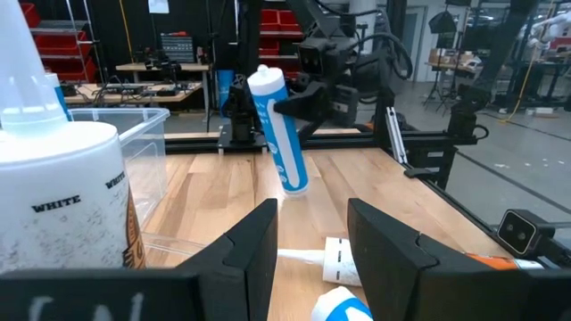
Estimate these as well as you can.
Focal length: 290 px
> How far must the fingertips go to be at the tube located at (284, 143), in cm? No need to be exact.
31 cm.
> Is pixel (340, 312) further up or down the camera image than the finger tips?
Down.
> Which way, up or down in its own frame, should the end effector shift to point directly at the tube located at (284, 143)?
Down.
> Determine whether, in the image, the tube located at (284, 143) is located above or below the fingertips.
Above.
